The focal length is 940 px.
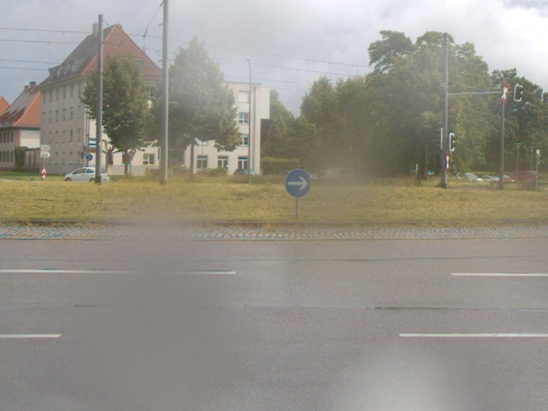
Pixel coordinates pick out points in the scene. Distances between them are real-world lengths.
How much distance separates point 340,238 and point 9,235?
5868 mm

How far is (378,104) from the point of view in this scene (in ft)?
255

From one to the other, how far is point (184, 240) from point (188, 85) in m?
64.5

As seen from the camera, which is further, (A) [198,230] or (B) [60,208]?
(B) [60,208]

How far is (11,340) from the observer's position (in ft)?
26.0

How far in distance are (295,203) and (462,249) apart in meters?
8.52

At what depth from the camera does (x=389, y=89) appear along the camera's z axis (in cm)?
7814

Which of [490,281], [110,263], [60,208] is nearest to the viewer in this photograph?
[490,281]

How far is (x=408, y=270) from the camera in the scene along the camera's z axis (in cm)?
1279

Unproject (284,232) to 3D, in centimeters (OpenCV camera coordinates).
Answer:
(19, 48, 1760)

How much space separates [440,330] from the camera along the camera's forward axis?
8.55 metres

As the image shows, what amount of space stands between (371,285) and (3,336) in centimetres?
457

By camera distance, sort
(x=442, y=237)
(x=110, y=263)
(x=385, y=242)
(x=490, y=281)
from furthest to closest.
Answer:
(x=442, y=237) → (x=385, y=242) → (x=110, y=263) → (x=490, y=281)

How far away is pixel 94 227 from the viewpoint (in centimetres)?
1815

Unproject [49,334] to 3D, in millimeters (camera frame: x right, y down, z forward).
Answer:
(-1921, 1051, 8212)

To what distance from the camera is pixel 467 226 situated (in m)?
19.9

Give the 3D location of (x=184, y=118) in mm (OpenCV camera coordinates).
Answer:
(-7500, -7003, 79560)

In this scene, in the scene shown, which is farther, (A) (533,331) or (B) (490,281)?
(B) (490,281)

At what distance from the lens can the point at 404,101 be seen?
256ft

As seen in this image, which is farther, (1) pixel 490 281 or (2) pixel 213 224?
(2) pixel 213 224

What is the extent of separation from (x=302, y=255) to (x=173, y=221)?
4.64 m

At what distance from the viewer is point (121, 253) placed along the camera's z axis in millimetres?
14598

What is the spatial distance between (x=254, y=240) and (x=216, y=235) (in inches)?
27.2
